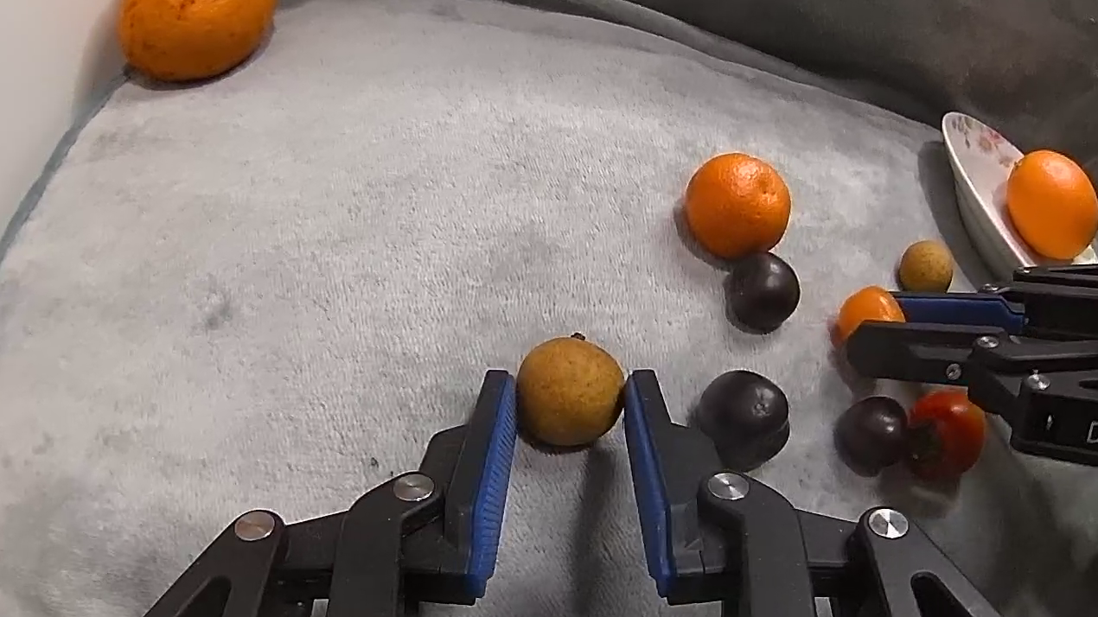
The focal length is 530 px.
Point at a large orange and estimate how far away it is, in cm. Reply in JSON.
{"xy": [197, 2], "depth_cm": 15.0}
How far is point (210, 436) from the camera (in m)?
0.10
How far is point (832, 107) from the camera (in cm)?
27.9
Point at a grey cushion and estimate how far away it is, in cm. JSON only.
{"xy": [279, 281], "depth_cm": 13.3}
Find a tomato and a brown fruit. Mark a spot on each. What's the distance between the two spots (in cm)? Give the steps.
Tomato: pixel (947, 434), depth ≈ 12.9 cm
Brown fruit: pixel (571, 391), depth ≈ 11.7 cm
Difference in the image plane ≈ 12.1 cm
Depth difference = 12.9 - 11.7 = 1.2 cm
Straight-line distance = √(difference in the image plane² + depth difference²) = √(12.1² + 1.2²) = 12.2 cm
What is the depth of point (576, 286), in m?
0.16
